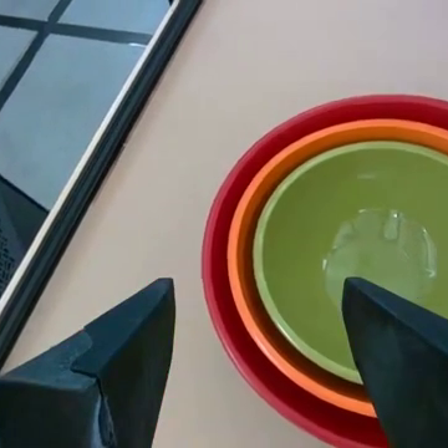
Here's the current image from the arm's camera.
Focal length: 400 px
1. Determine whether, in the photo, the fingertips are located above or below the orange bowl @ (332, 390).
above
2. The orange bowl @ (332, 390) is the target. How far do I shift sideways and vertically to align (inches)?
right by 2.4 in, down by 5.1 in
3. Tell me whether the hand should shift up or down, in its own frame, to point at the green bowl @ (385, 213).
down
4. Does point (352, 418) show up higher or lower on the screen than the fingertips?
lower
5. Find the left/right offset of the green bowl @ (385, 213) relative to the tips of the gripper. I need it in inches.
right by 5.2 in
